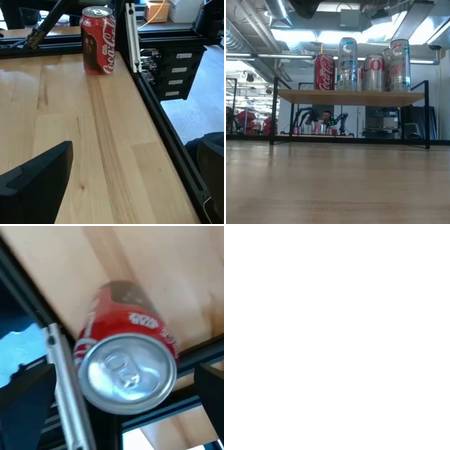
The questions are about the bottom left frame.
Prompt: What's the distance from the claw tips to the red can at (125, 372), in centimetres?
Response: 0.4 cm

